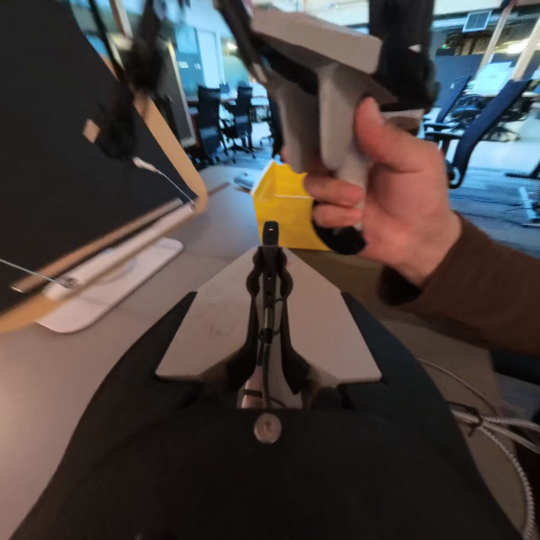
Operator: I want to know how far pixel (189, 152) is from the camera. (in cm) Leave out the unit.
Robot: 261.1
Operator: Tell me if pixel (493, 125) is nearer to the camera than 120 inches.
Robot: yes
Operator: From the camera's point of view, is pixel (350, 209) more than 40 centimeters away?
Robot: no
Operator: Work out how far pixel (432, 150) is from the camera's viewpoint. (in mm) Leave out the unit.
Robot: 149
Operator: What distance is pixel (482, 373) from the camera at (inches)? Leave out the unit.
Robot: 9.2
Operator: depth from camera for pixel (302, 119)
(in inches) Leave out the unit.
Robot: 5.6
